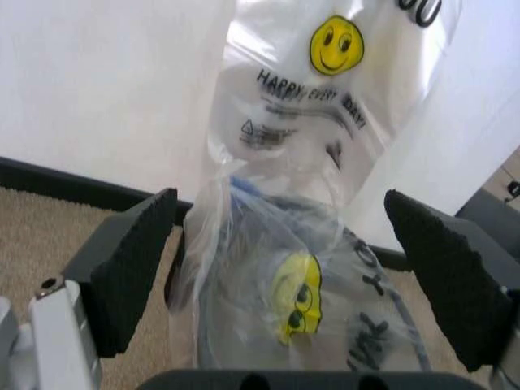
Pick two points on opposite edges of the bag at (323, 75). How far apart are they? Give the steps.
True size ~ 25.9 cm
Endpoints: (226, 45), (417, 105)
Size in pixels = sqrt((417 - 226)**2 + (105 - 45)**2) = 200 px
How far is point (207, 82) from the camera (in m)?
0.403
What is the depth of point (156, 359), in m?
0.402
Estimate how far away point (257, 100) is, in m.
0.373
